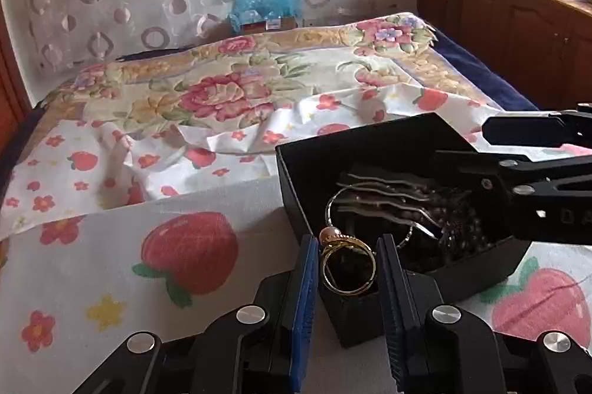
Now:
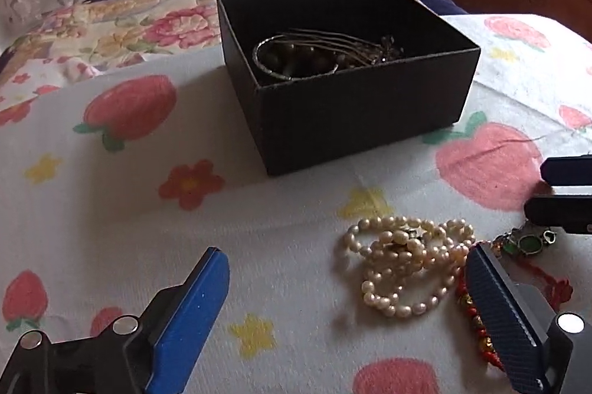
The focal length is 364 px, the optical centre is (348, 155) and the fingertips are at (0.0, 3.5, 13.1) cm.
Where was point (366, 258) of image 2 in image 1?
out of view
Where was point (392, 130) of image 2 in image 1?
[454, 296]
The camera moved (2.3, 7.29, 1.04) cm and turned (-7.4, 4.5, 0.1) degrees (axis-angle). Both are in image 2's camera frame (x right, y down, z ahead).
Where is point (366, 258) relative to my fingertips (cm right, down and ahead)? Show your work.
Match in image 1: out of view, so can't triangulate
Depth by eye ≈ 15.4 cm
Right of the camera = (x - centre x) × depth / focal length = (366 - 348) × 15.4 / 364 = 0.8 cm
Down from the camera = (y - centre y) × depth / focal length = (258 - 155) × 15.4 / 364 = 4.4 cm
Offset = (right, down, depth) - fingertips = (0.8, 4.4, 15.4) - (0.0, 3.5, 13.1) = (0.8, 0.9, 2.3) cm
Between the fingers? no
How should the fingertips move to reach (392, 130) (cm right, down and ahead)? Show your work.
Match in image 1: (454, 296)
Lens distortion: too large to triangulate
Depth by eye ≈ 20.3 cm
Right of the camera = (x - centre x) × depth / focal length = (392 - 348) × 20.3 / 364 = 2.5 cm
Down from the camera = (y - centre y) × depth / focal length = (130 - 155) × 20.3 / 364 = -1.4 cm
Offset = (right, down, depth) - fingertips = (2.5, -1.4, 20.3) - (0.0, 3.5, 13.1) = (2.5, -4.9, 7.2) cm
Between the fingers? no
